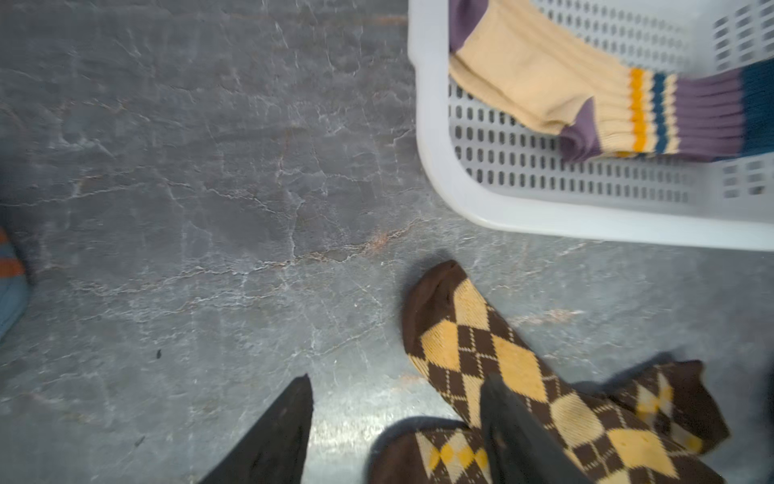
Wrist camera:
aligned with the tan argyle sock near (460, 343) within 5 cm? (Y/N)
N
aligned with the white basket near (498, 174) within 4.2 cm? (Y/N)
N
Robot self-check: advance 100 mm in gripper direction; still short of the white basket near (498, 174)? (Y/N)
Y
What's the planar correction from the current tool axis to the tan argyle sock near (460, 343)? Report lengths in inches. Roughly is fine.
2 to the right, then 3 down
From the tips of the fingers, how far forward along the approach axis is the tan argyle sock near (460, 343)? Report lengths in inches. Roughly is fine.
3
